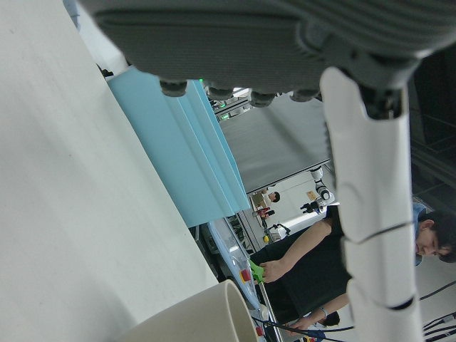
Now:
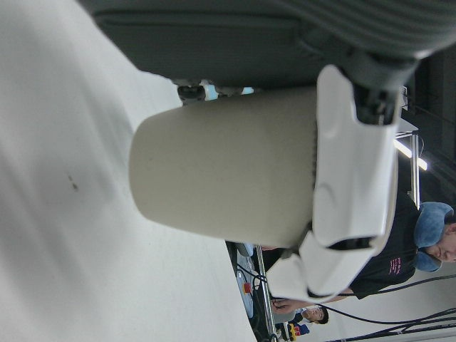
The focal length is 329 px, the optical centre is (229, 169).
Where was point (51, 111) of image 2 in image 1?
[121, 325]
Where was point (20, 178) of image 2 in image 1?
out of view
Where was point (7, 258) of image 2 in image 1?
out of view
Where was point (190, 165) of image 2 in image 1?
out of view
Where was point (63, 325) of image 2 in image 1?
out of view
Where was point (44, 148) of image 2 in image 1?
out of view
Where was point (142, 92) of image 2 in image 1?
[156, 244]
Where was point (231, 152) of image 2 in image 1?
out of view
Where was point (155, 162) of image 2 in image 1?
out of view
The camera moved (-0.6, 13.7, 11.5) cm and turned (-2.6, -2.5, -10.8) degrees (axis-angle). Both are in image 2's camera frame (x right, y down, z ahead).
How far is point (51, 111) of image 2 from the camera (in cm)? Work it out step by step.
Match in image 1: (121, 325)
Lens distortion: small
With the camera's turn undone = (121, 325) rotated by (2.6, 2.5, 10.8) degrees = (114, 284)
Disparity in y = 284 - 111 = 173 px
Pixels from centre = 284 - 169 = 115 px
Depth = (focal length × move down - pixels from centre × move ahead) / disparity = (329 × 13.7 - 115 × 11.5) / 173 = (4507.3 - 1322.5) / 173 = 3184.8 / 173 = 18.4 cm
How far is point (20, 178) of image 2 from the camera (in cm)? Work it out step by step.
Match in image 1: out of view, so can't triangulate
Depth by eye ≈ 15.1 cm
